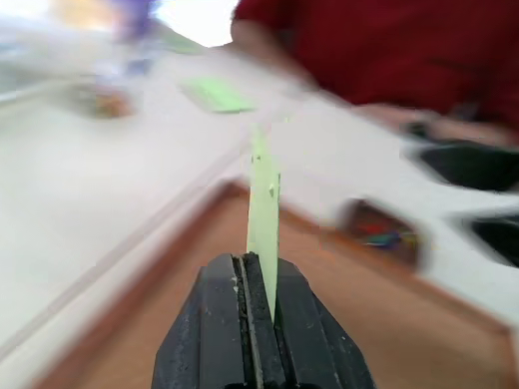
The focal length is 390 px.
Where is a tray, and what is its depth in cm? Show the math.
Location: (377, 224)
Endpoints: (347, 214), (420, 253)
Size in pixels = √((420 − 347)² + (253 − 214)²) = 83 px
Actual size ≈ 8.0 cm
Depth = focal length × actual size ÷ size in pixels = 390 × 8.0 ÷ 83 = 37.6 cm
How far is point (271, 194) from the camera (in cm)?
9.2
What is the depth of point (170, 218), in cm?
33.9
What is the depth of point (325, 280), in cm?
32.3
